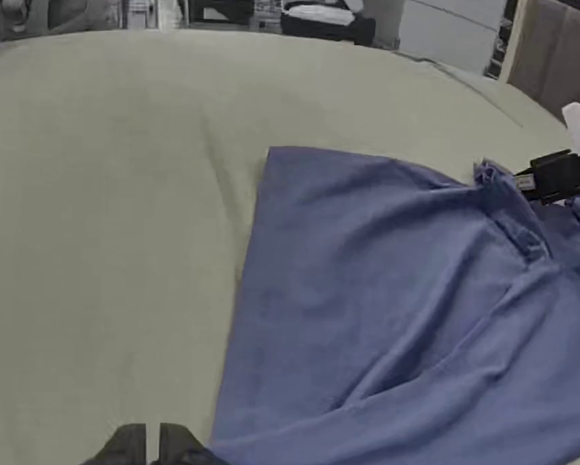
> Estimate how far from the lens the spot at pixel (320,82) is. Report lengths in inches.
25.6 inches
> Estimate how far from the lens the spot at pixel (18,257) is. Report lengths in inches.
8.7 inches
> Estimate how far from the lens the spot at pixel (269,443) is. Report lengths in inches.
6.8 inches
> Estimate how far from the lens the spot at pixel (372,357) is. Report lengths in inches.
9.3 inches
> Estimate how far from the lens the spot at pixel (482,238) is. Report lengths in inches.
14.6 inches
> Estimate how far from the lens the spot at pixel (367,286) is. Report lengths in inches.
11.0 inches
